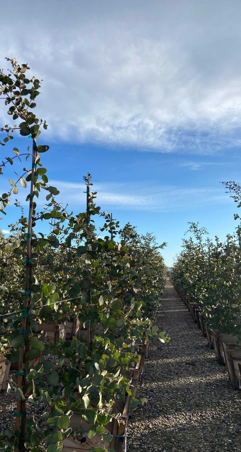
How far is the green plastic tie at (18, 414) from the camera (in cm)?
147.1
